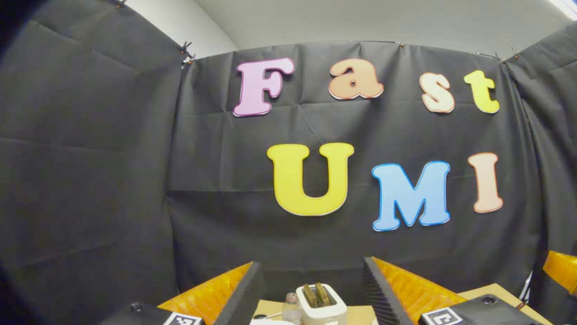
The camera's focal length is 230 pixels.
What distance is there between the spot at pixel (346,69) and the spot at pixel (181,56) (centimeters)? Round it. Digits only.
100
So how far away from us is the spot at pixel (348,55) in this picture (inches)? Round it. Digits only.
41
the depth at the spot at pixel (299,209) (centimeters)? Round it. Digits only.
94
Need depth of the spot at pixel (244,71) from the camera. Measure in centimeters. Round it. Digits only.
112
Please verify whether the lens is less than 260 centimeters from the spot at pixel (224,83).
yep
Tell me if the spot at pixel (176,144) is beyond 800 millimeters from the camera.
yep
